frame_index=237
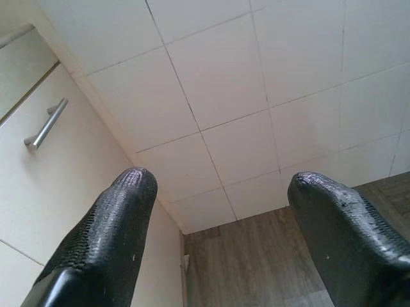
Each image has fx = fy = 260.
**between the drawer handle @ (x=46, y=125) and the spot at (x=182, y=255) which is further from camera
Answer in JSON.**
{"estimate": "spot at (x=182, y=255)"}

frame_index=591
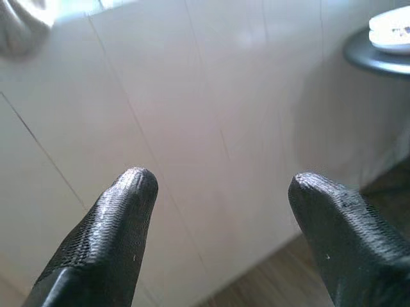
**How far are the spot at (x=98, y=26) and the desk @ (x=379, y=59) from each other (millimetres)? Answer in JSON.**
{"estimate_mm": 571}

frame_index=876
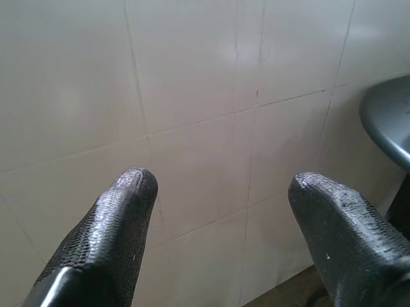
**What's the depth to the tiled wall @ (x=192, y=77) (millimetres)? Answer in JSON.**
{"estimate_mm": 360}

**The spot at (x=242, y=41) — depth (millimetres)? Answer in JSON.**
{"estimate_mm": 369}

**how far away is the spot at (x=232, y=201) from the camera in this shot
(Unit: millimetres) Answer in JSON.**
{"estimate_mm": 540}

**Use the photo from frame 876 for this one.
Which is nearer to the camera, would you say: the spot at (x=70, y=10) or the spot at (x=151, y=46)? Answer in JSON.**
{"estimate": "spot at (x=70, y=10)"}

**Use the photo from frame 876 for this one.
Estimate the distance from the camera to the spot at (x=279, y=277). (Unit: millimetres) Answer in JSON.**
{"estimate_mm": 867}

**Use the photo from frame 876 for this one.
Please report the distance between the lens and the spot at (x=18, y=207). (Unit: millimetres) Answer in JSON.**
{"estimate_mm": 337}

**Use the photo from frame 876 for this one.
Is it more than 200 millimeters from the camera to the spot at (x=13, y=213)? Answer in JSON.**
{"estimate": true}

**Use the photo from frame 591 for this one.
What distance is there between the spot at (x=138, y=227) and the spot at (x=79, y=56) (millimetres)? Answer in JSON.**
{"estimate_mm": 504}

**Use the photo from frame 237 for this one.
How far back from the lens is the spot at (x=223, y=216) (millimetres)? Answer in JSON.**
{"estimate_mm": 977}

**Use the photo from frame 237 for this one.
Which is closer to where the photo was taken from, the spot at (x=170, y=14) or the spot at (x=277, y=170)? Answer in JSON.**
{"estimate": "spot at (x=170, y=14)"}

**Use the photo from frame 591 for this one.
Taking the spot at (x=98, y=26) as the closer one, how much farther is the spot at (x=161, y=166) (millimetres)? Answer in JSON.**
{"estimate_mm": 171}

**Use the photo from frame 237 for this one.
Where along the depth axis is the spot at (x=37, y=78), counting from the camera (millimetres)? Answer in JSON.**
{"estimate_mm": 471}

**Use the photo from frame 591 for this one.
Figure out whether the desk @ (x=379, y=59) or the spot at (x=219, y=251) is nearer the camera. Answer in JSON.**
{"estimate": "desk @ (x=379, y=59)"}

